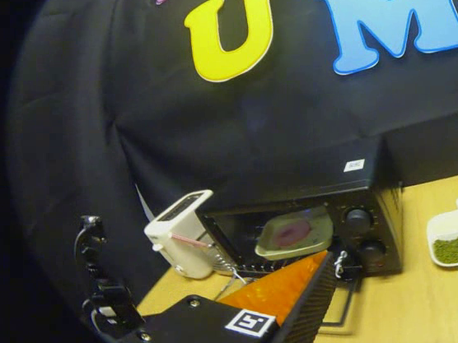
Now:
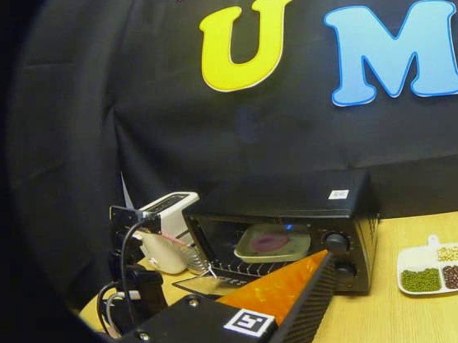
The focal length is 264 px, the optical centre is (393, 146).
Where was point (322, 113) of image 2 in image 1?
[326, 86]
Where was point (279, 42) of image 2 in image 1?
[269, 22]
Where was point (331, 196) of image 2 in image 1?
[346, 168]
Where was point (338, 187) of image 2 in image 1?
[353, 158]
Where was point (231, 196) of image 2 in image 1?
[243, 185]
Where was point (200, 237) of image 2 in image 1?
[219, 235]
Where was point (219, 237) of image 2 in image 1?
[241, 232]
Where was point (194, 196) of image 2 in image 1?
[208, 193]
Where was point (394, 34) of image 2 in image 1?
out of view
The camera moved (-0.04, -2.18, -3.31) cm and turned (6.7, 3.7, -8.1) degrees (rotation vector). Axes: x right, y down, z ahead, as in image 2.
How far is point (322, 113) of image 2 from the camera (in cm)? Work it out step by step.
Same point in image 1: (326, 86)
Lens distortion: too large to triangulate
Depth ≈ 59.5 cm
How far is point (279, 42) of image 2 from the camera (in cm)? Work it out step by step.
Same point in image 1: (269, 22)
Lens distortion: too large to triangulate
Depth ≈ 55.0 cm
